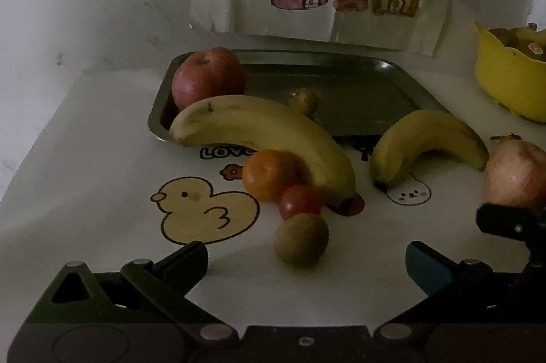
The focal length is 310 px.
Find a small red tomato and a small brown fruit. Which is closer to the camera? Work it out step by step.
Small red tomato: pixel (300, 201), depth ≈ 17.5 cm
Small brown fruit: pixel (302, 101), depth ≈ 27.5 cm
Depths: 17.5 < 27.5
Answer: small red tomato
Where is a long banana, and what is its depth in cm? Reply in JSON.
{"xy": [262, 138], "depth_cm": 20.6}
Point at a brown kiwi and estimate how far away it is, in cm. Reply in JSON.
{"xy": [301, 240], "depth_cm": 14.9}
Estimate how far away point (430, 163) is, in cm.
25.9
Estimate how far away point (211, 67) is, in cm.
24.4
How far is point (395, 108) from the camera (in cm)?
33.7
